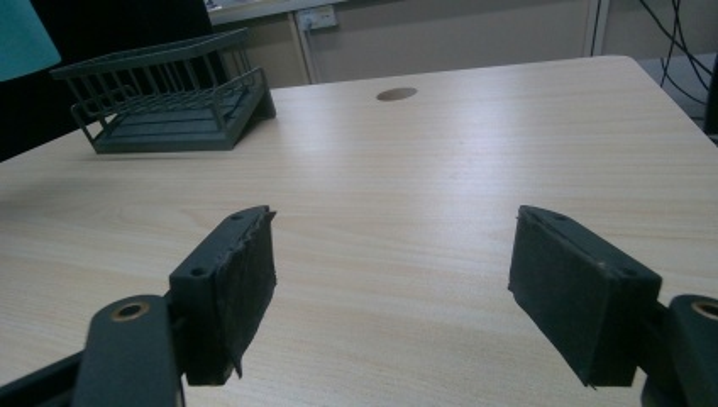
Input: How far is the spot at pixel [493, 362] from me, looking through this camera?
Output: around 14.6 centimetres
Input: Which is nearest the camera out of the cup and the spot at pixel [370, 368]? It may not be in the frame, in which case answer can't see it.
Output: can't see it
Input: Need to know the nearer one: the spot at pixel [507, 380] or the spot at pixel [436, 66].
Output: the spot at pixel [507, 380]
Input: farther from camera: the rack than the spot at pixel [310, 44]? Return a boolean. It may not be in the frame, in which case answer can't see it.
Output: false
